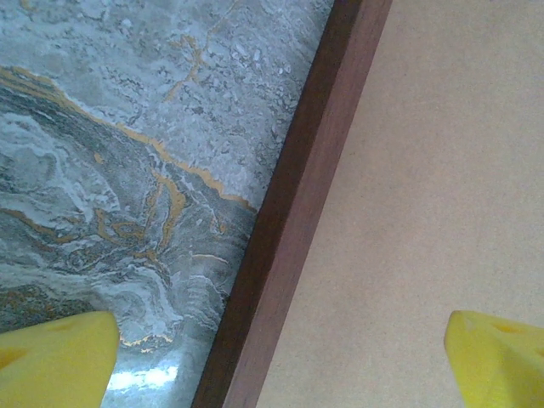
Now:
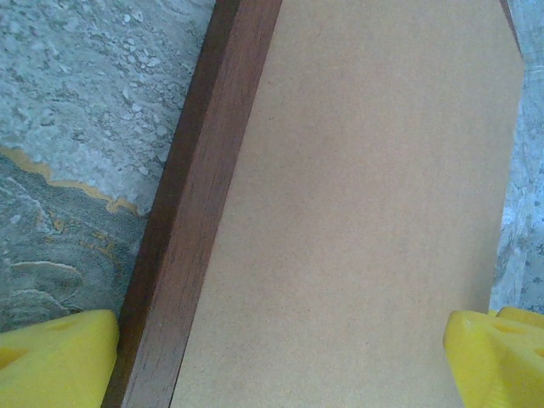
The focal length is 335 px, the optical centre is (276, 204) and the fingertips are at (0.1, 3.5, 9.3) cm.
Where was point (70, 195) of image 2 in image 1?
[231, 206]
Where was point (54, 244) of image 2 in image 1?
[218, 242]
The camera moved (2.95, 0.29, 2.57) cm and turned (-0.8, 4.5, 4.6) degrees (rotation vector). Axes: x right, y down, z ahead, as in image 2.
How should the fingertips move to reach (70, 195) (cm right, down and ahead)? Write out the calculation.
In image 1: (231, 206)
Lens distortion: small
With the camera's turn undone = (231, 206) rotated by (0.8, -4.5, -4.6) degrees = (204, 206)
Parallax in x = 204 - 70 = 134 px
Pixels from centre = 204 - 276 = -72 px
Depth = (focal length · move right - pixels from centre · move ahead) / parallax = (335 · 2.95 - (-72) · 2.57) / 134 = (988.25 - (-185.04)) / 134 = 1173.29 / 134 = 8.8 cm
Right of the camera = (x - centre x) · depth / focal length = (70 - 276) · 8.8 / 335 = -5.4 cm
Down from the camera = (y - centre y) · depth / focal length = (195 - 204) · 8.8 / 335 = -0.2 cm
From the fingertips = (right, down, depth) - fingertips = (-5.4, -0.2, 8.8) - (0.1, 3.5, 9.3) = (-5.5, -3.7, -0.5) cm
Between the fingers? no
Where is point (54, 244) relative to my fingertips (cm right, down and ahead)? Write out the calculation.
In image 1: (218, 242)
Lens distortion: small
With the camera's turn undone = (218, 242) rotated by (0.8, -4.5, -4.6) degrees = (194, 244)
Parallax in x = 194 - 54 = 140 px
Pixels from centre = 194 - 276 = -82 px
Depth = (focal length · move right - pixels from centre · move ahead) / parallax = (335 · 2.95 - (-82) · 2.57) / 140 = (988.25 - (-210.74)) / 140 = 1198.99 / 140 = 8.6 cm
Right of the camera = (x - centre x) · depth / focal length = (54 - 276) · 8.6 / 335 = -5.7 cm
Down from the camera = (y - centre y) · depth / focal length = (244 - 204) · 8.6 / 335 = 1.0 cm
From the fingertips = (right, down, depth) - fingertips = (-5.7, 1.0, 8.6) - (0.1, 3.5, 9.3) = (-5.8, -2.5, -0.7) cm
Between the fingers? no
